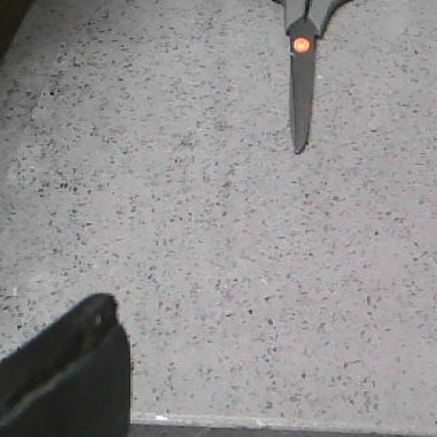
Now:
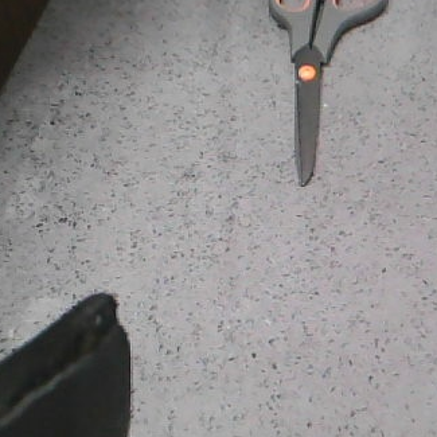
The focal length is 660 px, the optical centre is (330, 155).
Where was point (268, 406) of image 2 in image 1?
[264, 359]
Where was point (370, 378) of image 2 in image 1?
[362, 333]
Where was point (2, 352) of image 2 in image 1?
[5, 311]
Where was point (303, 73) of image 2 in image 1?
[297, 45]
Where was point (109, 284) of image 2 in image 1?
[110, 245]
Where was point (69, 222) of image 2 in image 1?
[69, 187]
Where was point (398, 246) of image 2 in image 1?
[390, 211]
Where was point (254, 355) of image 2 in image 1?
[251, 312]
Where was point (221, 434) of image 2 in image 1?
[219, 386]
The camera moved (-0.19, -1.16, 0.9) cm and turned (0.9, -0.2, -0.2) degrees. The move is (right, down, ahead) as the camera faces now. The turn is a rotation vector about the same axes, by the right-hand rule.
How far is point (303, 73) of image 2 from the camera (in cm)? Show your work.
Match in image 1: (297, 45)
Lens distortion: small
With the camera's turn undone = (297, 45) rotated by (-0.9, 0.2, 0.2) degrees = (300, 56)
Shift in y = 56 - 73 = -17 px
Pixels from centre = 56 - 155 = -99 px
Depth = (focal length · move down - pixels from centre · move ahead) / shift = (660 · (-1.16) - (-99) · 0.9) / (-17) = (-765.6 - (-89.1)) / (-17) = -676.5 / (-17) = 39.8 cm
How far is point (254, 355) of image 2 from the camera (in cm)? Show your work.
Match in image 1: (251, 312)
Lens distortion: small
With the camera's turn undone = (251, 312) rotated by (-0.9, 0.2, 0.2) degrees = (252, 323)
Shift in y = 323 - 355 = -32 px
Pixels from centre = 323 - 155 = 168 px
Depth = (focal length · move down - pixels from centre · move ahead) / shift = (660 · (-1.16) - 168 · 0.9) / (-32) = (-765.6 - 151.2) / (-32) = -916.8 / (-32) = 28.6 cm
